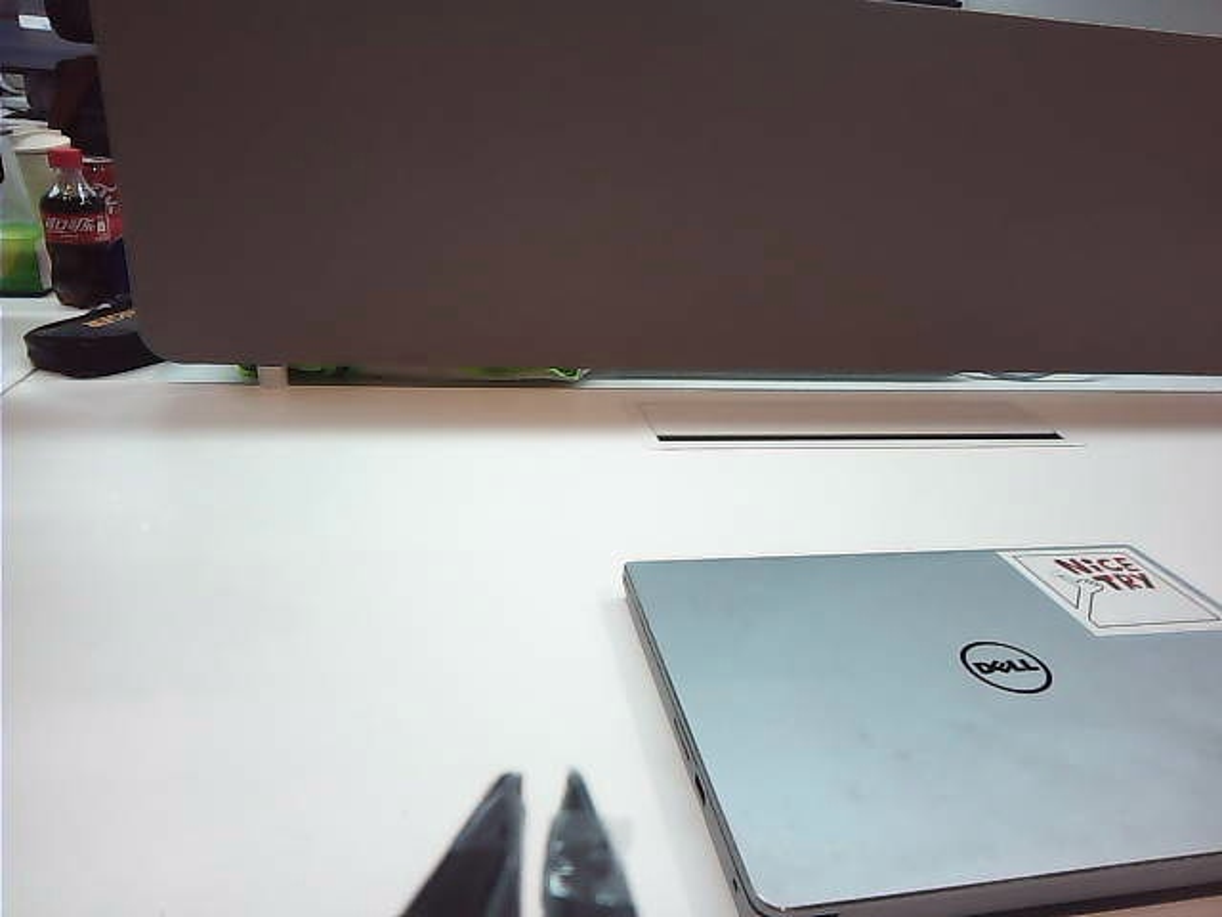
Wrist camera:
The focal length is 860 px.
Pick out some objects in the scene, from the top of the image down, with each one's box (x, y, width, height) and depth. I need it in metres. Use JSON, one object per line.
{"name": "brown desk divider panel", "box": [95, 0, 1127, 373], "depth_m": 0.770}
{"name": "paper cup", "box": [11, 130, 60, 78], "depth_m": 0.947}
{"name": "green plastic bottle", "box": [0, 136, 50, 160], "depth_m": 0.970}
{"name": "coca-cola bottle", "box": [40, 147, 75, 161], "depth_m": 0.907}
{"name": "red soda can", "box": [82, 157, 40, 82], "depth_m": 0.930}
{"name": "black pouch", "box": [23, 304, 139, 74], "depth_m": 0.753}
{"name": "silver dell laptop", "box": [624, 544, 598, 373], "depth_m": 0.366}

